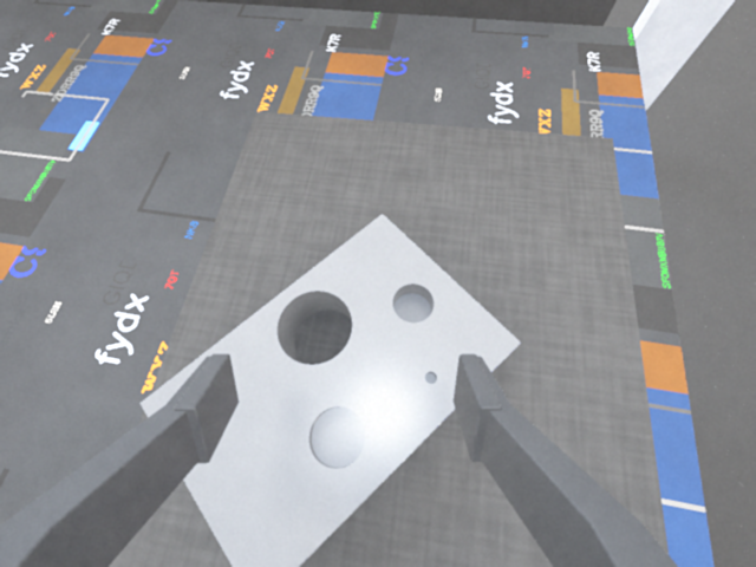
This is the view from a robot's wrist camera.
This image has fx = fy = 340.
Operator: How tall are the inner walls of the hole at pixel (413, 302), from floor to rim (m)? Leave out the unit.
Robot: 0.02
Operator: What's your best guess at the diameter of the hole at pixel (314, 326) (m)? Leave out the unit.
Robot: 0.05
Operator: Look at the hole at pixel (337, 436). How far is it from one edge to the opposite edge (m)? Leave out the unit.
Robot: 0.03
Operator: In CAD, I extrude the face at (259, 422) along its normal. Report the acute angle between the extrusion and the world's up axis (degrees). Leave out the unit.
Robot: 0
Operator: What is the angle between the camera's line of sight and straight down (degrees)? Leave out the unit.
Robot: 22
